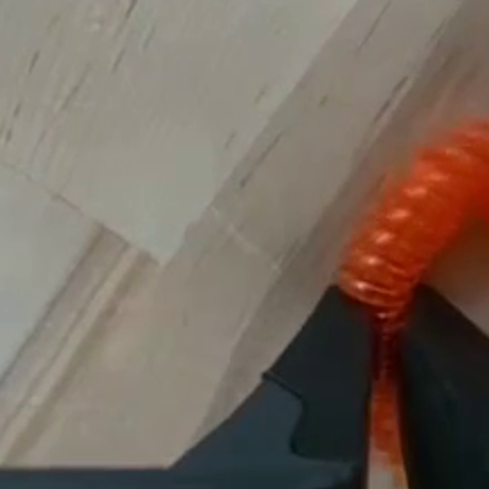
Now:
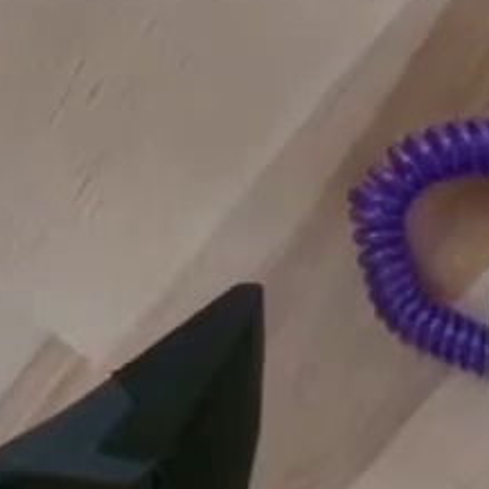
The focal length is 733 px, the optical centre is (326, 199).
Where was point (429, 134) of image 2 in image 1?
out of view
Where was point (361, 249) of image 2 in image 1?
out of view
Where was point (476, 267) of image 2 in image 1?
out of view
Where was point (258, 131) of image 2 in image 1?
out of view
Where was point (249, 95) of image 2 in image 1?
out of view
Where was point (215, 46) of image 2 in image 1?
out of view
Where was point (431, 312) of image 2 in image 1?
out of view
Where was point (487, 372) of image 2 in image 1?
out of view
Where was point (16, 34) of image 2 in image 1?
out of view
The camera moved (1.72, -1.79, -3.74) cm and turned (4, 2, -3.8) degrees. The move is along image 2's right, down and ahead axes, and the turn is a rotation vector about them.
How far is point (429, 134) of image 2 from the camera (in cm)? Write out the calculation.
Same point in image 1: out of view, so can't triangulate
Depth: about 12.3 cm
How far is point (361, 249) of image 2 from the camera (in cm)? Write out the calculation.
Same point in image 1: out of view, so can't triangulate
Depth: about 12.9 cm
